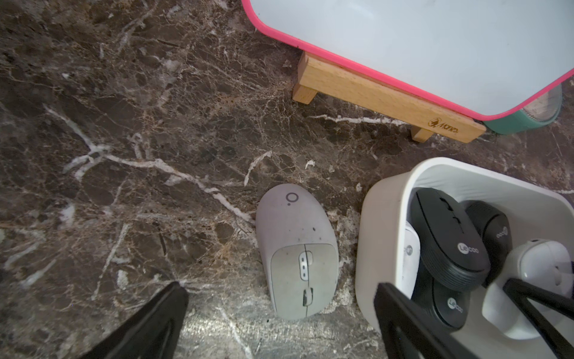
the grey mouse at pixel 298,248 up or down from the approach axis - down
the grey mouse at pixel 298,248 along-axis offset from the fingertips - 5.3 cm
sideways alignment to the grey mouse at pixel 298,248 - 1.4 cm to the right
